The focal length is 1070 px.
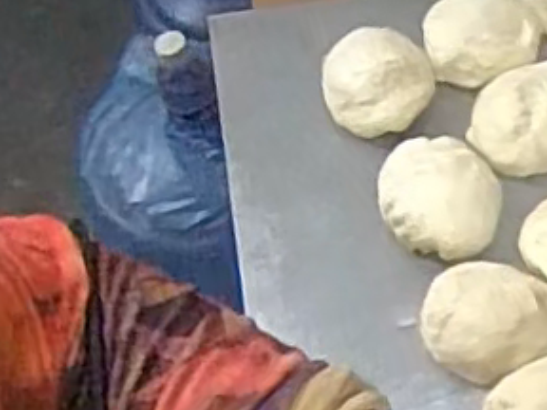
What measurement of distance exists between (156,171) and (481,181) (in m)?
0.591

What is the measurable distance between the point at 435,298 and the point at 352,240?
0.287 ft

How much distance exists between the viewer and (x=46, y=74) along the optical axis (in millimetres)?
1895

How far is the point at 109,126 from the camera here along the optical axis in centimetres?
117.0

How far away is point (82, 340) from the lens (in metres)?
0.349

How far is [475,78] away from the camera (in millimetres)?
658

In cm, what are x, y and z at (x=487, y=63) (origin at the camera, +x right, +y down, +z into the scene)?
(13.2, -8.8, 65.4)

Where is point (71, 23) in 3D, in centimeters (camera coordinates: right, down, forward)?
(-32.5, -29.7, 182.3)

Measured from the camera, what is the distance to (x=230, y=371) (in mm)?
338

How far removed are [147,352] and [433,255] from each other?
29.2cm

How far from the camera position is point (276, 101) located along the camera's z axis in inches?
26.58

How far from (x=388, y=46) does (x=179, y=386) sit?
0.357 meters

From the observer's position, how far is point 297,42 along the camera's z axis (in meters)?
0.692

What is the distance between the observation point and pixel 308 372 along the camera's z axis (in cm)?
34.1

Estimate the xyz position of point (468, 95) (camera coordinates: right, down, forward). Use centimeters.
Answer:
(12.2, -6.9, 66.6)

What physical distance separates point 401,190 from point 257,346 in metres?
0.260

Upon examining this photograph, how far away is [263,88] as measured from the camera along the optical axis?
2.229 ft

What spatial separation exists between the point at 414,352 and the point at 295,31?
0.229m
